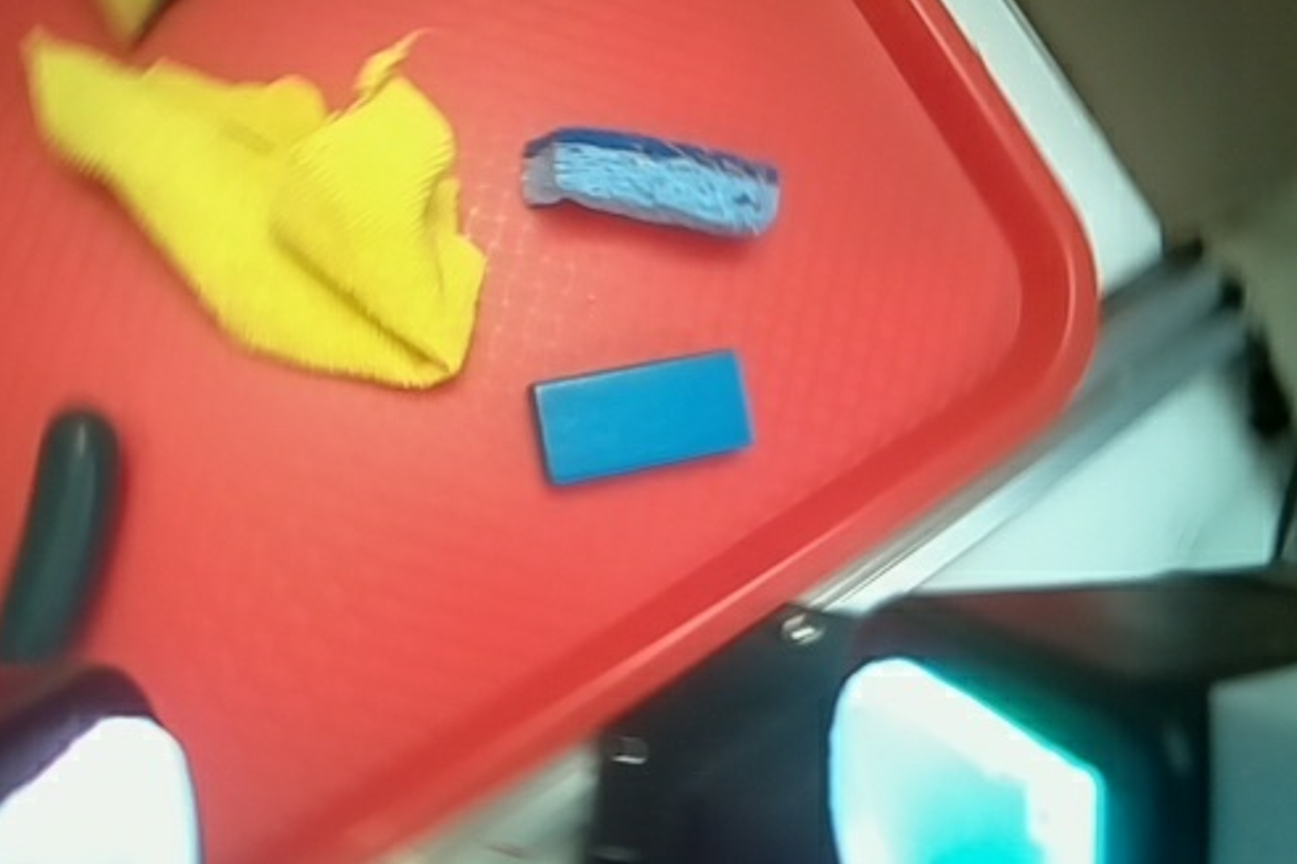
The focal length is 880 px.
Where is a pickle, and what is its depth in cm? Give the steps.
Location: (59, 532)
Opposite edges: (23, 532), (107, 554)
Span in the image = √((107 − 23)² + (554 − 532)²) = 87 px
Physical span ≈ 2.2 cm
Depth = focal length × physical span / span in the image = 880 × 2.2 / 87 = 22.3 cm
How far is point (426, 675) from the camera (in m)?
0.250
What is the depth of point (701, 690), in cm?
23.6
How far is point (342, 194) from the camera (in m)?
0.222
